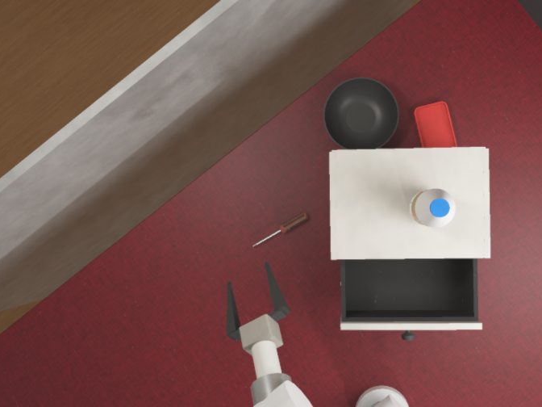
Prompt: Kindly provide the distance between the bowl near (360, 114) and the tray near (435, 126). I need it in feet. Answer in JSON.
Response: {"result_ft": 0.5}

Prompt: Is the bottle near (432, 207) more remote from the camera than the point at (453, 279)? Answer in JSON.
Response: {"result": false}

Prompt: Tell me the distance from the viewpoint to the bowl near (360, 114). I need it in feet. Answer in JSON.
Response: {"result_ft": 4.8}

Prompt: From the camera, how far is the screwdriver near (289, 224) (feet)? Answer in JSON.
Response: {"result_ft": 4.8}

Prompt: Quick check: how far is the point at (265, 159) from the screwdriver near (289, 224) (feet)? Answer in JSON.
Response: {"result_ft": 0.5}

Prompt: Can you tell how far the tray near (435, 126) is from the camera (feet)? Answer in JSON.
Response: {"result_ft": 4.7}

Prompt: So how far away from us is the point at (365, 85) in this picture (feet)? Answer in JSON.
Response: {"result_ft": 4.7}

